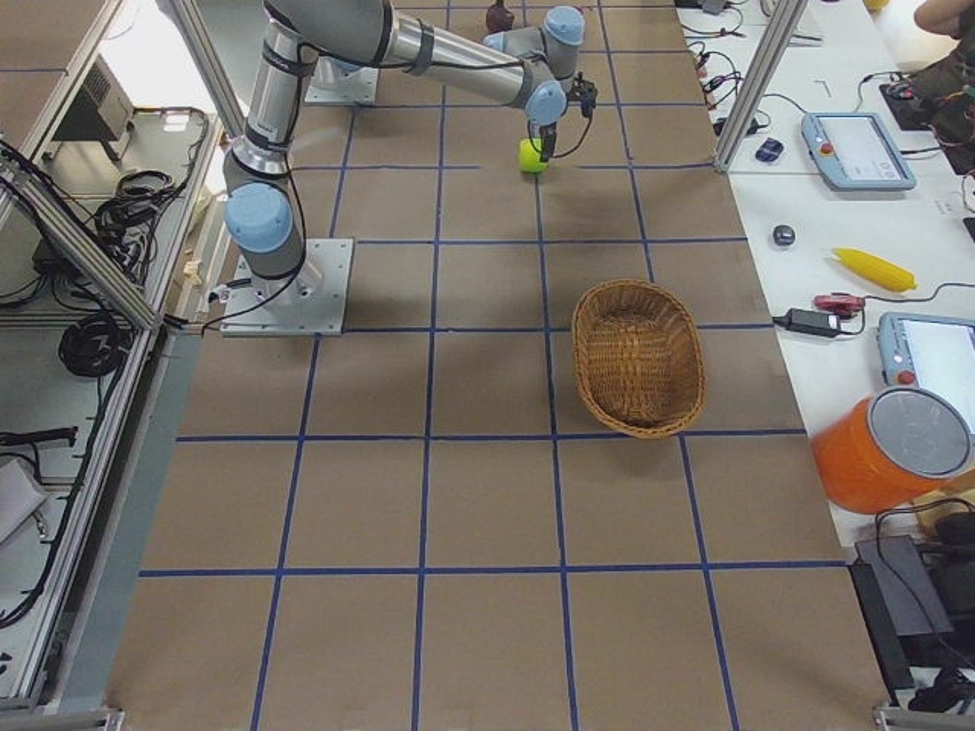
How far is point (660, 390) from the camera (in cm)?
108.9
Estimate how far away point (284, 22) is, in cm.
87.5
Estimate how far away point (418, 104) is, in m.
1.54
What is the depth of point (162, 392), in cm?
201.8
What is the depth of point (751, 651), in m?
0.88
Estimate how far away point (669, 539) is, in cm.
96.7
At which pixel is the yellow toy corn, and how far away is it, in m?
(887, 276), 1.297 m
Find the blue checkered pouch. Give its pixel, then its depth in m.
(770, 150), 1.526 m
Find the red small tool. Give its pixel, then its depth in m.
(840, 303), 1.271 m
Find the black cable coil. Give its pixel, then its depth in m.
(95, 346), 1.950 m
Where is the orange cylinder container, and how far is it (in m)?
(893, 446), 0.911 m
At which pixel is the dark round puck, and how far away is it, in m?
(782, 235), 1.385 m
